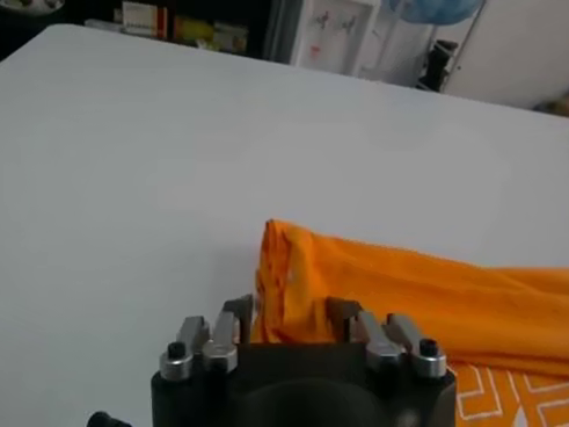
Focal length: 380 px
Can you tell me which is farther away, pixel [58, 272] or pixel [373, 173]?
Answer:
Pixel [373, 173].
distance from pixel [276, 176] to pixel [373, 173], in centimetres? Roughly is fine.
Answer:
Roughly 11 cm.
Out of pixel [276, 176] and pixel [498, 366], which is closer in?
Answer:
Pixel [498, 366].
Pixel [329, 245] and pixel [125, 82]: which of them is farther from the lens?
Answer:
Pixel [125, 82].
So how far away from us is pixel [468, 201] in this picture, in centimetres? Roughly is fine.
Answer:
Roughly 40 cm.
What's the length of the vector from pixel [498, 366] to pixel [125, 82], in centimetres? Roughly is fine.
Answer:
Roughly 45 cm.
